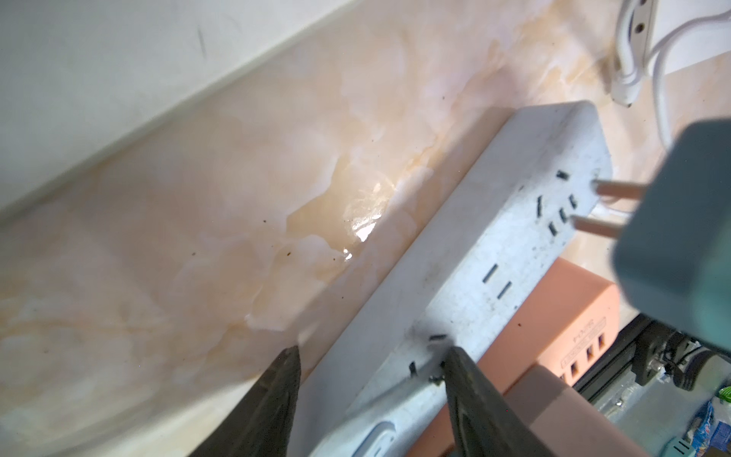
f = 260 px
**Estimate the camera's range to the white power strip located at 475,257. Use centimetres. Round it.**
~8 centimetres

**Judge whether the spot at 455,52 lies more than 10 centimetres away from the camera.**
no

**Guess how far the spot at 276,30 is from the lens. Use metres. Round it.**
~0.06 metres

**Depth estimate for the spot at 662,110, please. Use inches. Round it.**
~5 inches

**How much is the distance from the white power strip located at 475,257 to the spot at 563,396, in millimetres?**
~72 millimetres

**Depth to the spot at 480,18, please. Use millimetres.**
~79 millimetres

